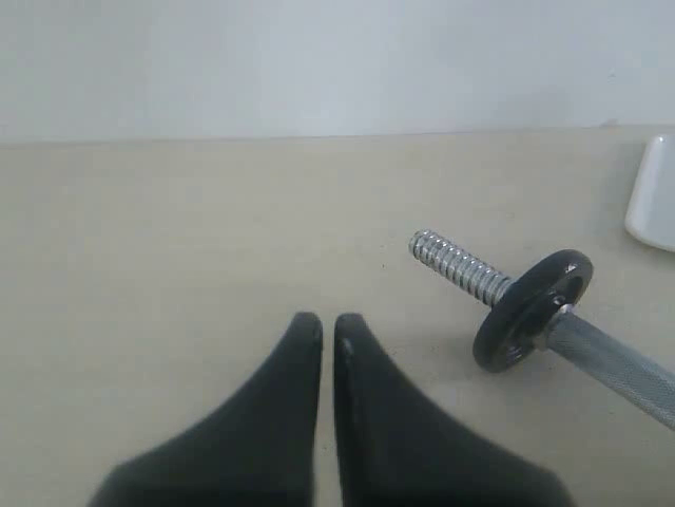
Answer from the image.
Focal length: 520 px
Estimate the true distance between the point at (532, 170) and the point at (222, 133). 0.391 m
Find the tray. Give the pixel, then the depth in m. (656, 201), 0.518 m
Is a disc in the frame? yes
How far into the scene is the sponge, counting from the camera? This image doesn't seem to have a sponge in it.
